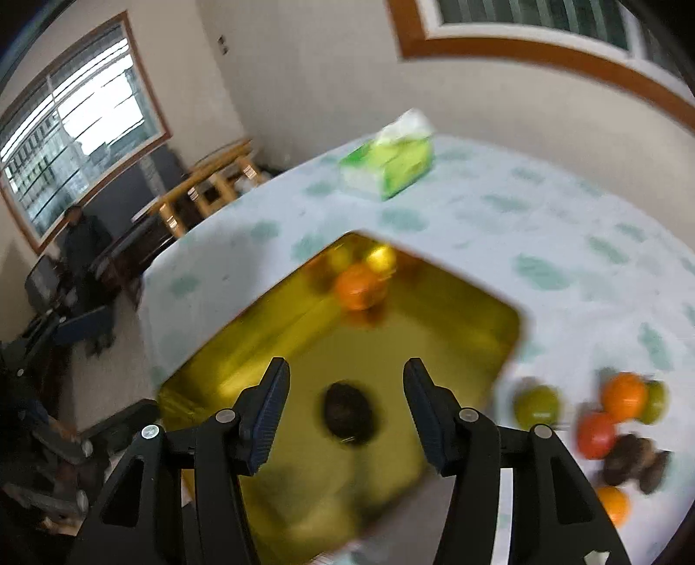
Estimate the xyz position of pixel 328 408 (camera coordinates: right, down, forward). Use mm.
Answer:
(-11, 73, 163)

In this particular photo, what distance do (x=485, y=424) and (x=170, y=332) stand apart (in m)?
0.348

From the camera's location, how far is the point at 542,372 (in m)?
0.160

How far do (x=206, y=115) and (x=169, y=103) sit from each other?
430 mm

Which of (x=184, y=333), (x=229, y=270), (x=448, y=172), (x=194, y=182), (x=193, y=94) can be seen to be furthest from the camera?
(x=193, y=94)

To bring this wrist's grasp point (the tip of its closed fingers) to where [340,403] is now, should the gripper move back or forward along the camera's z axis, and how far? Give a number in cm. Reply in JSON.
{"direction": "forward", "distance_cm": 3.3}

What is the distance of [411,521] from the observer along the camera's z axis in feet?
0.394

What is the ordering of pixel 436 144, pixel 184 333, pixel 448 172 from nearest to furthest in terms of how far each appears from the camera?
pixel 184 333 → pixel 448 172 → pixel 436 144

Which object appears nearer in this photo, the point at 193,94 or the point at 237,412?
the point at 237,412

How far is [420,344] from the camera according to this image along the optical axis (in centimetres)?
20.4

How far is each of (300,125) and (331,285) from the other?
156.4 centimetres

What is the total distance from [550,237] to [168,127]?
9.459 ft

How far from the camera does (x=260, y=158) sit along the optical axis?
2280mm

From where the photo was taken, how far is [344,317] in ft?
0.788

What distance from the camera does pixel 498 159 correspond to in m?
0.399

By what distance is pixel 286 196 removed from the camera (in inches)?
17.90

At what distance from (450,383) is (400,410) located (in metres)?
0.041

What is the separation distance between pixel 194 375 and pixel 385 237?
248 mm

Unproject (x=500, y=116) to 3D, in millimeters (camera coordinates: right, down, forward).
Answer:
(431, -501, 528)

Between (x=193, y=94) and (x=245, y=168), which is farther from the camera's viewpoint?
(x=193, y=94)

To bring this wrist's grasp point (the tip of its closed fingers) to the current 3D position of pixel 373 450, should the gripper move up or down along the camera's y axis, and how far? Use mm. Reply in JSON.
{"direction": "down", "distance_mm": 68}

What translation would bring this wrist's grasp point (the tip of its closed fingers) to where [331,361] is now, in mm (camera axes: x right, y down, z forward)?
(-13, 17, 85)

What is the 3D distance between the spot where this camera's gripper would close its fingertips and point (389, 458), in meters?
0.080

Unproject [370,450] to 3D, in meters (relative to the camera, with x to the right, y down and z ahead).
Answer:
(0.017, 0.105, 0.160)

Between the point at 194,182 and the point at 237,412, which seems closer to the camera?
the point at 237,412

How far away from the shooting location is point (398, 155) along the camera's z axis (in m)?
0.351

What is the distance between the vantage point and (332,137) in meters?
1.234
